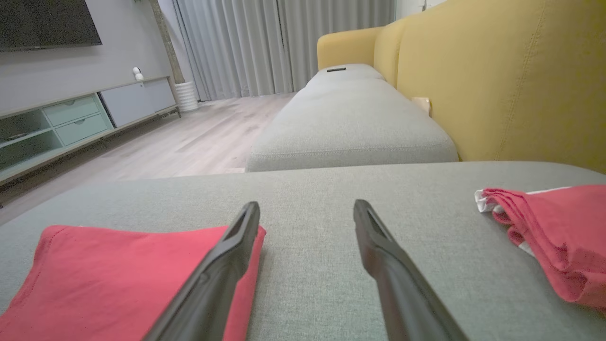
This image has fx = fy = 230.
Which is at less depth: the garment seen at <109, 270> or the spot at <314, 153>?
the garment seen at <109, 270>
From where the camera stands, is the spot at <112, 81> or the spot at <397, 111> closer?
the spot at <397, 111>
Judging by depth only, is the spot at <408, 180> nearer to the viewer than the spot at <233, 14>? (yes/no)
yes
Which is nearer to us in this shot, the spot at <369, 62> or the spot at <201, 37>?
the spot at <369, 62>
Please give distance of the garment seen at <109, 270> from the spot at <233, 14>.
about 4.04 meters
